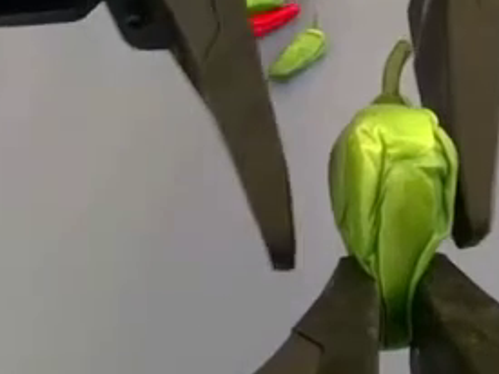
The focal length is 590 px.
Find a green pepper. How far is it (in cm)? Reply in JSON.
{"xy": [394, 202], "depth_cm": 9.5}
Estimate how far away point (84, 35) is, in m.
0.377
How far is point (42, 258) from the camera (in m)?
0.262
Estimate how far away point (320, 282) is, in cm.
25.9
